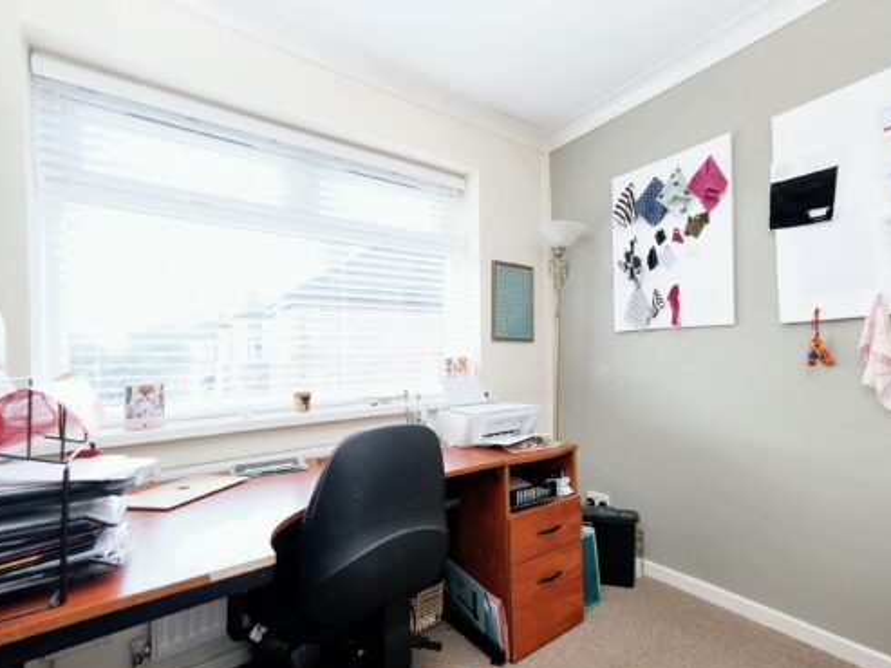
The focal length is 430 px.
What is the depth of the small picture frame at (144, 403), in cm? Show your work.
Edge pixels: (144, 383), (144, 429)
Physical span: about 15.5 cm
Span in pixels = 429 - 383 = 46 px
Distance = focal length * physical span / span in pixels = 430 * 15.5 / 46 = 144.9 cm
